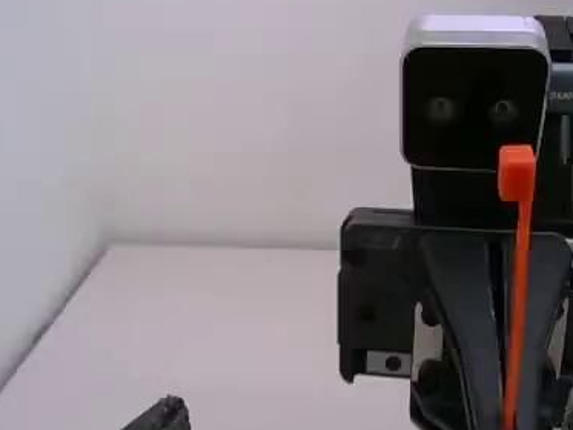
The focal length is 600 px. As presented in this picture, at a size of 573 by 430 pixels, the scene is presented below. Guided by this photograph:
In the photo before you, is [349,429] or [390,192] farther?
[390,192]

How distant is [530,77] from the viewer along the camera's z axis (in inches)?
6.28

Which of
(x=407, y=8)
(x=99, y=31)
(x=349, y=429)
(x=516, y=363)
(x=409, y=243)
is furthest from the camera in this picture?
(x=99, y=31)

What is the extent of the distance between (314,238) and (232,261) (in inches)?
5.55

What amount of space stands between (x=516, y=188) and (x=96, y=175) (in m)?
0.96

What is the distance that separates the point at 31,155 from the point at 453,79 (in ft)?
2.45

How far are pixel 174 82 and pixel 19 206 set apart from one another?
0.28 m

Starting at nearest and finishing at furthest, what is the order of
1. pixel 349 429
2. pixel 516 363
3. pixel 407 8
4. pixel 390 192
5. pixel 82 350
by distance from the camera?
pixel 516 363
pixel 349 429
pixel 82 350
pixel 407 8
pixel 390 192

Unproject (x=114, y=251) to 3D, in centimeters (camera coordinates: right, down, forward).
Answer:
(-27.2, 5.8, 101.5)

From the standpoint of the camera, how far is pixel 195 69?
0.91m

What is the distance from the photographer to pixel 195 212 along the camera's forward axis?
39.99 inches

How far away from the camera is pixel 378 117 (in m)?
0.91

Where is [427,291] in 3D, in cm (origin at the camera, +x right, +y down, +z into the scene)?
(4.1, 2.2, 17.2)

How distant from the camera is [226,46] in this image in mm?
888

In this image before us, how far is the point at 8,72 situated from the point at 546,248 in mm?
737

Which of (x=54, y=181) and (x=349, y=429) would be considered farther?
(x=54, y=181)

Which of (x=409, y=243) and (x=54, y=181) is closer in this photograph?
(x=409, y=243)

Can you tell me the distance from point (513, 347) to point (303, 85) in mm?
803

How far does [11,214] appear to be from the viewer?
76.7cm

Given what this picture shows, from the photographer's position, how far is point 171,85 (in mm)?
922

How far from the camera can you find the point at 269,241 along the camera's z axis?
102.6 cm

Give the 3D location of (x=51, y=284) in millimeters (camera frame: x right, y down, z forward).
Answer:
(-315, 95, 868)

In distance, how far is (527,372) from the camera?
0.439 feet
